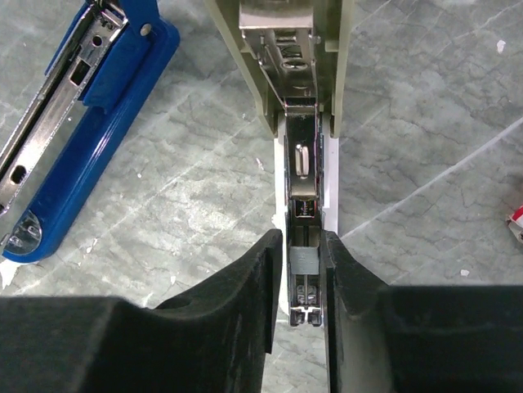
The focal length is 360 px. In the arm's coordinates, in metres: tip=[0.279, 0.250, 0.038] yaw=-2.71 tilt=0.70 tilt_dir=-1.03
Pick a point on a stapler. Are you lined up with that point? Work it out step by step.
Stapler: at (118, 44)
Spot straight below the gripper: (301, 236)
Error right in the image ≈ -0.075 m
Error up in the image ≈ 0.079 m
Image right, in the arm's axes = (cos(yaw), sin(yaw)) = (cos(-2.71), sin(-2.71)) = (-0.908, -0.418)
Image up, in the arm's axes = (-sin(yaw), cos(yaw)) = (0.418, -0.908)
Move = error right × image right + error up × image up = -0.075 × (-0.908, -0.418) + 0.079 × (0.418, -0.908) = (0.101, -0.040) m
Goal = tip + move = (0.279, 0.250) + (0.101, -0.040) = (0.380, 0.210) m
Distance to move = √(0.101² + (-0.040)²) = 0.109 m
Lined up (within 0.02 m)? 0.109 ≥ 0.02, so no
